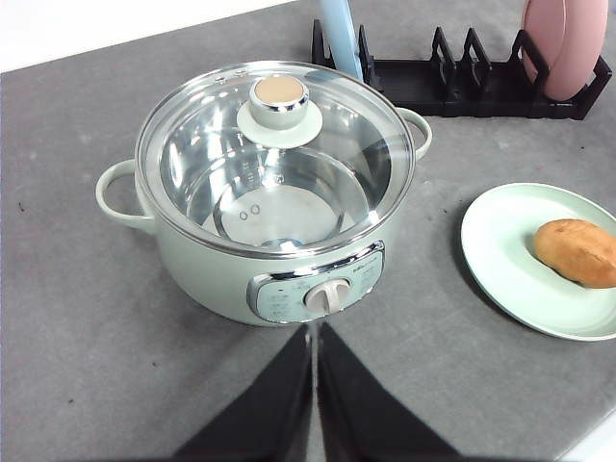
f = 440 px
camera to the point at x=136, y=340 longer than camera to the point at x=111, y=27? No.
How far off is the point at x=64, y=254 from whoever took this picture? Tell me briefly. Close to 47.4 cm.
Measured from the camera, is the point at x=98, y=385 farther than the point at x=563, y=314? No.
